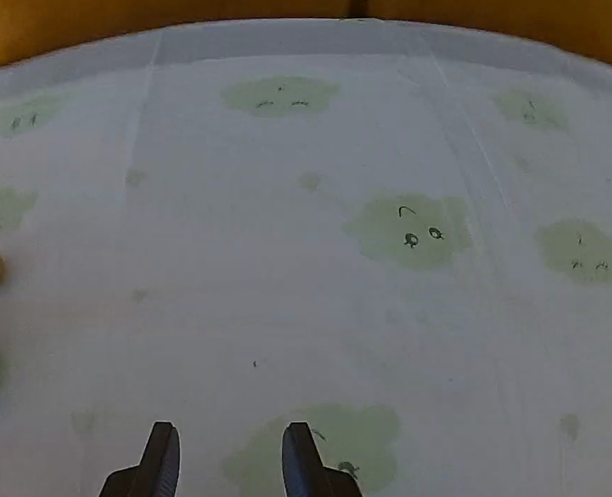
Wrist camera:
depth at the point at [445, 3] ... 0.333 m
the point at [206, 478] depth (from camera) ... 0.138 m
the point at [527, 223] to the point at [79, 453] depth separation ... 0.074 m
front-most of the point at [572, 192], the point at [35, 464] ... the point at [35, 464]
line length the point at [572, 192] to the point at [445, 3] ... 0.212 m
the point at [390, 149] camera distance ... 0.234 m
